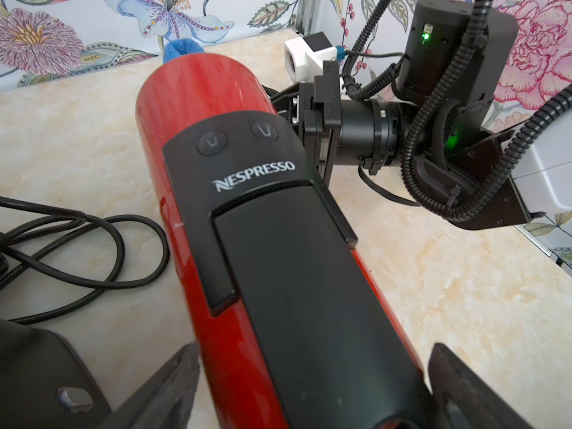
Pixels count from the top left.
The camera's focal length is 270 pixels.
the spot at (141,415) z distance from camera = 68 mm
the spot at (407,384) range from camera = 77 mm
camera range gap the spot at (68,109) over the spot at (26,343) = 169 mm
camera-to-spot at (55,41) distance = 398 mm
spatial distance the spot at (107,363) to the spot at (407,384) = 261 mm
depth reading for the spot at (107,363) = 248 mm
